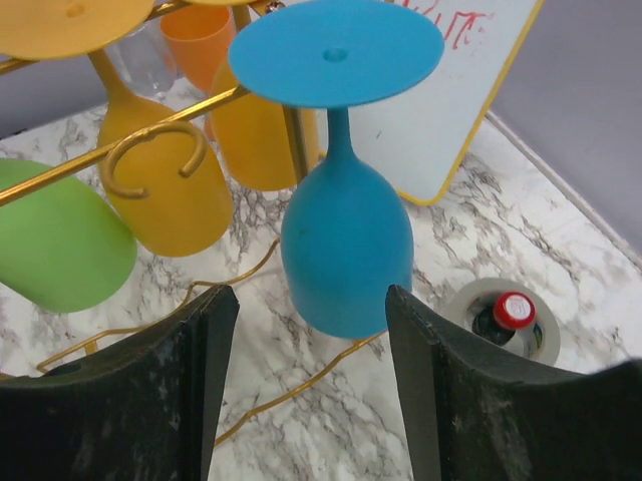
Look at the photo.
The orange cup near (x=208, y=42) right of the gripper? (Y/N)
N.

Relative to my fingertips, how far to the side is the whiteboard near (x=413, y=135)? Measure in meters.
0.113 meters right.

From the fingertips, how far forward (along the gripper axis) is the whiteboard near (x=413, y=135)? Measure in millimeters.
315 millimeters.

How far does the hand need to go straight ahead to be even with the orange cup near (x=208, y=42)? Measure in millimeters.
373 millimeters.

